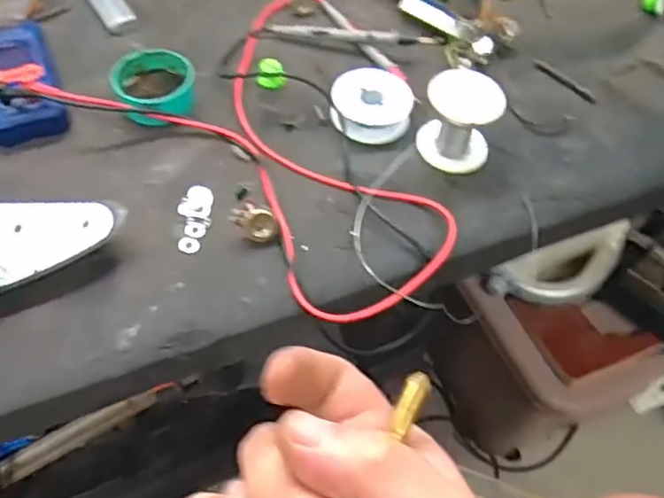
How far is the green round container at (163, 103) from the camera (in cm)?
49.6
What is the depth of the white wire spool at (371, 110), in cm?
50.5
